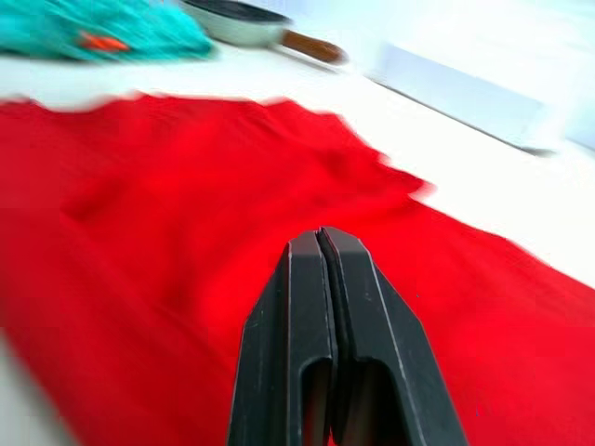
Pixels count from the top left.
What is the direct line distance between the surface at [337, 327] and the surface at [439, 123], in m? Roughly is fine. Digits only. 0.51
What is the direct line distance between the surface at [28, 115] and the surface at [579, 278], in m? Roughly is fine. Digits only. 0.41
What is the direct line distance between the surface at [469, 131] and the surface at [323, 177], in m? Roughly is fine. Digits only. 0.32
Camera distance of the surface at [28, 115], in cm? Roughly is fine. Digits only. 27
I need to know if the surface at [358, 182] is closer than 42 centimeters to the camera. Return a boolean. True
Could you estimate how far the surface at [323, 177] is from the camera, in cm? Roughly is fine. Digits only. 29
